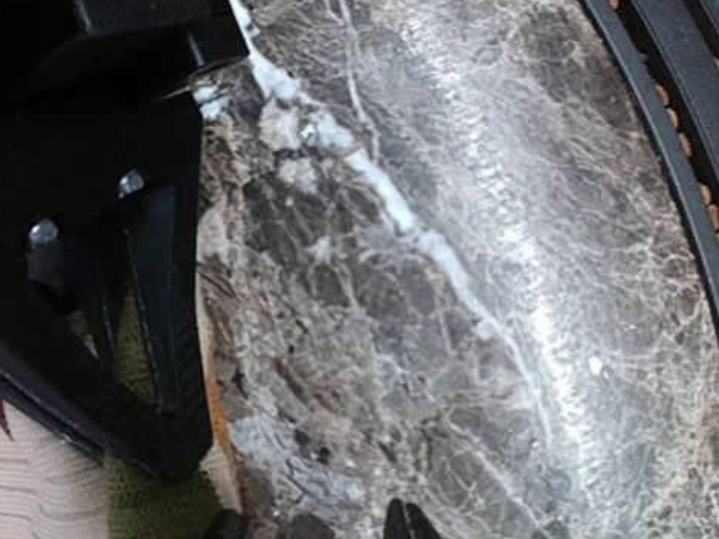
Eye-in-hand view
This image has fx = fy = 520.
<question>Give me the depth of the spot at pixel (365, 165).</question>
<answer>132 mm.</answer>
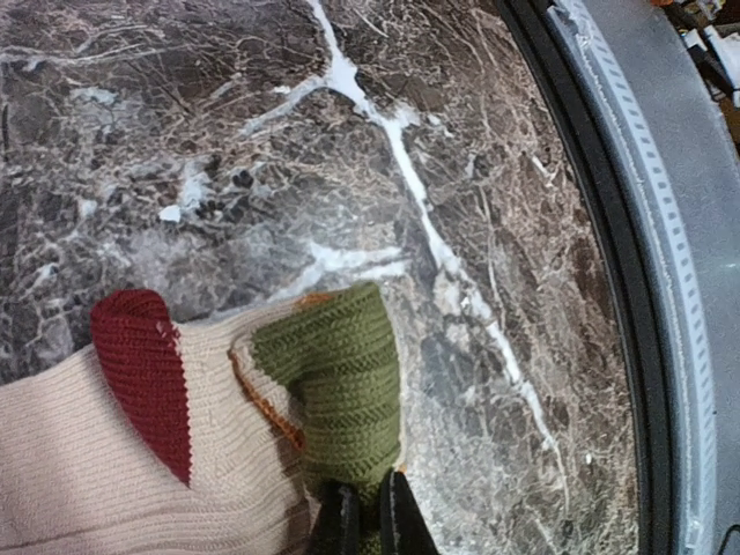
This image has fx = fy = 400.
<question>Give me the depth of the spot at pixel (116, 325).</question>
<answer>75 mm.</answer>
